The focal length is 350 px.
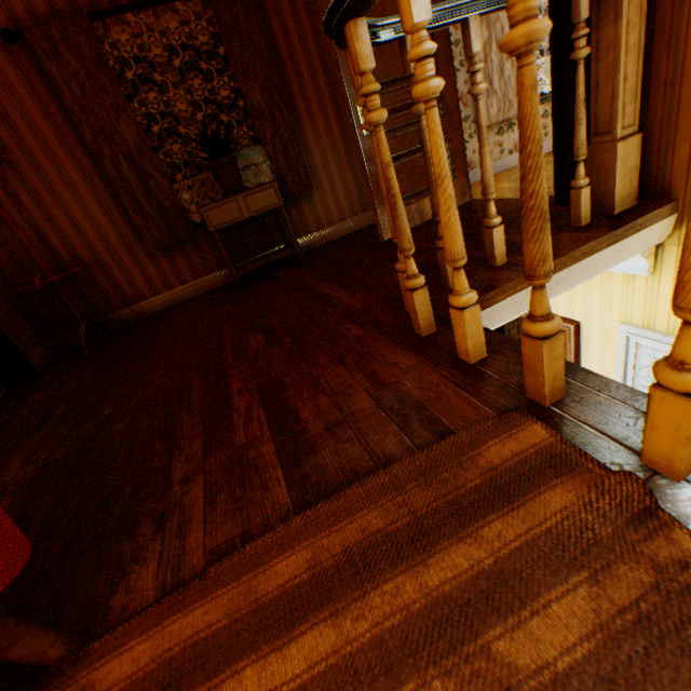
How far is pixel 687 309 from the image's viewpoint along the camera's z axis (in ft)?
1.99

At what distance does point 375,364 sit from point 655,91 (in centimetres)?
232

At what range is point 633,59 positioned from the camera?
1.90 metres

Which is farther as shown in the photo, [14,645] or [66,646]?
[66,646]

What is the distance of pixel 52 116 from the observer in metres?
3.16

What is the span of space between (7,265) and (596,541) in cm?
483

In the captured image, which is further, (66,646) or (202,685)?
(66,646)

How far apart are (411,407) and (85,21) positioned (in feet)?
13.9

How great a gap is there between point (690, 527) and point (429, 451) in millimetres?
553

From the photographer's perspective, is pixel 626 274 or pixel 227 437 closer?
pixel 227 437

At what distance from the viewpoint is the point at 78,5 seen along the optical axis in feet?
9.79

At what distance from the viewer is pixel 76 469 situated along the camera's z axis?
5.23ft

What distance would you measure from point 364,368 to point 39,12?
4180 mm

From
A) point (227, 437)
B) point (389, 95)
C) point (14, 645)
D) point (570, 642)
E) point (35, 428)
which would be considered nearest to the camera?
point (570, 642)

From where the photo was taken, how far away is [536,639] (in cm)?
59

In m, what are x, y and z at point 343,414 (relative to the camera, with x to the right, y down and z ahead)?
(-0.01, 0.26, 1.33)

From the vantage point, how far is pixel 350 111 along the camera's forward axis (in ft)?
10.0

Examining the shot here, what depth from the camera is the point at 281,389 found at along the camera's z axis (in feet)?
5.38

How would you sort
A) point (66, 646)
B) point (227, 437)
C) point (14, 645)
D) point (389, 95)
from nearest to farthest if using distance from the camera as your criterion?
point (14, 645) < point (66, 646) < point (227, 437) < point (389, 95)

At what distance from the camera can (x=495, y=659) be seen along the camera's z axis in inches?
23.1

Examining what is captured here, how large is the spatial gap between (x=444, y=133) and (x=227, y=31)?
2.31 metres

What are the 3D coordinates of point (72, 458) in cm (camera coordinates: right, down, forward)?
(-133, 55, 169)

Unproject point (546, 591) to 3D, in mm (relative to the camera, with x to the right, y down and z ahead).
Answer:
(374, 456, 642)
